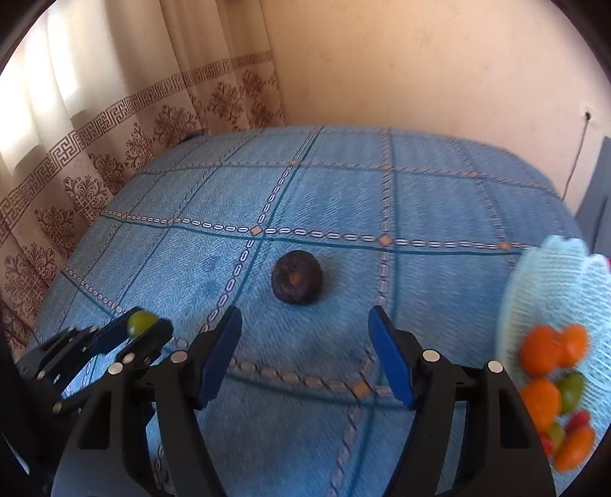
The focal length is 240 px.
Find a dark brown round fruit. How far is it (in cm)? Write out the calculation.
Location: (298, 273)
Edges: (297, 250), (297, 304)
Apparent span = 304 − 250 = 54 px
True span ≈ 4.0 cm
Distance from the camera = focal length × true span / apparent span = 240 × 4.0 / 54 = 17.8 cm
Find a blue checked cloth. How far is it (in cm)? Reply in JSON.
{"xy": [421, 226], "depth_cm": 20.7}
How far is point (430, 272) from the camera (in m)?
0.174
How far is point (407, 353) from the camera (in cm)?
7.7
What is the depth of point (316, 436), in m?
0.114
